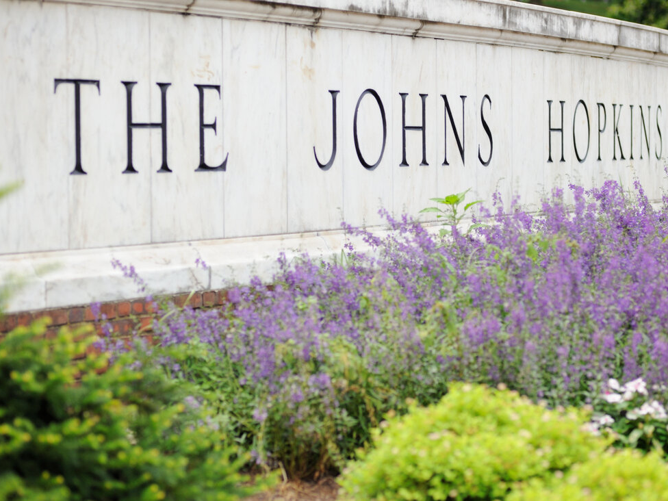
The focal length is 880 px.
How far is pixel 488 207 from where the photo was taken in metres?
6.28

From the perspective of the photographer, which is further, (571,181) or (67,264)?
(571,181)

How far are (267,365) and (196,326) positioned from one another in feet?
2.54

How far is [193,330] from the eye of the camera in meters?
4.10

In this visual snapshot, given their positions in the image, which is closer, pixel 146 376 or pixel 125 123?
pixel 146 376

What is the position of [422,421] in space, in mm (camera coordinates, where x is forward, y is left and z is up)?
(2845, -288, -556)

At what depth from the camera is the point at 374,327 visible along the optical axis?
393cm

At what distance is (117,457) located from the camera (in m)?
2.39

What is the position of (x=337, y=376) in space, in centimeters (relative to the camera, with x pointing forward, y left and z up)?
(356, -2, -51)

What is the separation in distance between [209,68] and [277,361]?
1.88 metres

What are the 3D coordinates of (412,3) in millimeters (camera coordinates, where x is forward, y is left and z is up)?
(5584, -500, 1575)

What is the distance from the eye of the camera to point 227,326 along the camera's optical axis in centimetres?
411

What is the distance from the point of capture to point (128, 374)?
2477 mm

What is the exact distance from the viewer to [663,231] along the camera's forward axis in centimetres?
537

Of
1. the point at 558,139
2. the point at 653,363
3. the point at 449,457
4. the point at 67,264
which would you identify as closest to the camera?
the point at 449,457

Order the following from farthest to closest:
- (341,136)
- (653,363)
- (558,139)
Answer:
(558,139)
(341,136)
(653,363)

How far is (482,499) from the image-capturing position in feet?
8.94

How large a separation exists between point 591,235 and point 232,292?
7.22ft

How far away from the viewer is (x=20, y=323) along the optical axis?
392cm

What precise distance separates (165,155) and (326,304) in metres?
1.14

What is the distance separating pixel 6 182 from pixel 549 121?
4335mm

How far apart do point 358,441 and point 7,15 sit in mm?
2459
